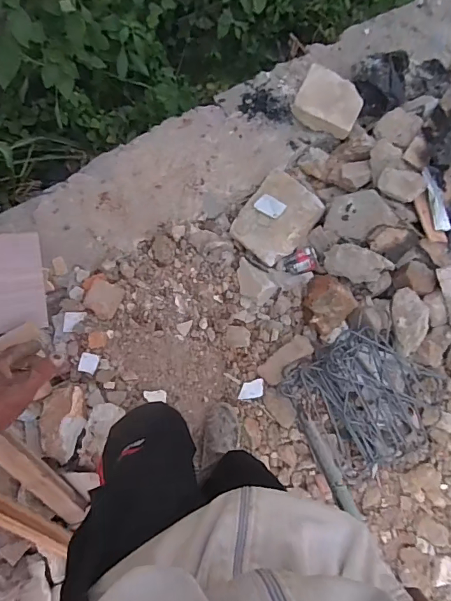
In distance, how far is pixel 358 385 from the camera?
54.98 inches

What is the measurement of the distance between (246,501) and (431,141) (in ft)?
4.433

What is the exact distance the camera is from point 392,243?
54.06 inches

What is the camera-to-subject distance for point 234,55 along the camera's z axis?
2010mm

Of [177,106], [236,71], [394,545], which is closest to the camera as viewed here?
[394,545]

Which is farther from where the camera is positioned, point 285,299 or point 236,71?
point 236,71

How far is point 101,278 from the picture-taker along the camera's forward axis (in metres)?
1.436

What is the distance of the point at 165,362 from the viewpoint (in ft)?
4.673

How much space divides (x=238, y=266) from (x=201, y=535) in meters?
1.105

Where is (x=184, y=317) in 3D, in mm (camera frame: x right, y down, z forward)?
(-132, 53, 1442)

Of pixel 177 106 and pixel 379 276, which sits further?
pixel 177 106

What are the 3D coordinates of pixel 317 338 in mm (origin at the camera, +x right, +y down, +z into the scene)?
(295, 121, 1457)

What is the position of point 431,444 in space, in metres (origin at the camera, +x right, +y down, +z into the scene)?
(0.642, 0.449, 1.424)

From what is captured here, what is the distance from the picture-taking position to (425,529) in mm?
1396

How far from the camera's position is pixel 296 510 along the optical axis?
44.9cm

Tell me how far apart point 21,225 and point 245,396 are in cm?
91.5

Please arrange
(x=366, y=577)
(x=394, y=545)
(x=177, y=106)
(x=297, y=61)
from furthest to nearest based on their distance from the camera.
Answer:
(x=177, y=106)
(x=297, y=61)
(x=394, y=545)
(x=366, y=577)

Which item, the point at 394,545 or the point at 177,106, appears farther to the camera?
the point at 177,106

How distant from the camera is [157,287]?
144.6cm

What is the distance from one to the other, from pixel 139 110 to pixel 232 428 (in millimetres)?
1418

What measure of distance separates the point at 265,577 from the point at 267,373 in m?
1.128

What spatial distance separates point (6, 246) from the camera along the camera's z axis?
4.178 ft

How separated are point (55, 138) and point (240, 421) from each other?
141.1cm
